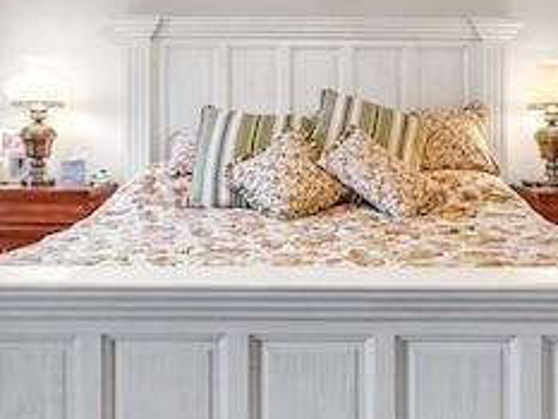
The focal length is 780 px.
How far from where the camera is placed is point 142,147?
4.19 metres

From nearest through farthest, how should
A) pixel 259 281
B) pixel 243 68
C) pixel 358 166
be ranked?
pixel 259 281 → pixel 358 166 → pixel 243 68

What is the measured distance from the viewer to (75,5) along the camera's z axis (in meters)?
4.23

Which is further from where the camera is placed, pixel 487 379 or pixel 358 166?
pixel 358 166

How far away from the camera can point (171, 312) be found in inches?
66.3

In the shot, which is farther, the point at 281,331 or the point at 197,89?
the point at 197,89

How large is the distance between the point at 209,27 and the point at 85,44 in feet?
2.30

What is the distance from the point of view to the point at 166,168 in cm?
376

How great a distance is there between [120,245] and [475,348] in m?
1.33

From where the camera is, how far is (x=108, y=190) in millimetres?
4015

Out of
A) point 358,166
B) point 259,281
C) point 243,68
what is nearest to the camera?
point 259,281

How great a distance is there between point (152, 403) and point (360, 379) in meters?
0.45

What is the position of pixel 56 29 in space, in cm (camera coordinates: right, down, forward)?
(-121, -99, 425)

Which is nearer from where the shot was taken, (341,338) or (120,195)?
(341,338)

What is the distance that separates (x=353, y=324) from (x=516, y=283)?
35 cm

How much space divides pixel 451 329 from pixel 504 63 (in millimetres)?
2771

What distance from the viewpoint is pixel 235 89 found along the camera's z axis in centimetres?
416

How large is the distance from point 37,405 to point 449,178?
2.36m

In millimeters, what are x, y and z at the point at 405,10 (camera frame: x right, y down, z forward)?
(698, -1091, 4139)

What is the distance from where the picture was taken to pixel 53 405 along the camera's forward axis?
174 centimetres

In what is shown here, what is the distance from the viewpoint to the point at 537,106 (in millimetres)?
3961

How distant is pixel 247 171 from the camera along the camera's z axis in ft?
10.9

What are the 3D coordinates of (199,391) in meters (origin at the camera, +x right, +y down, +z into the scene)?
(-0.16, 0.38, 1.72)
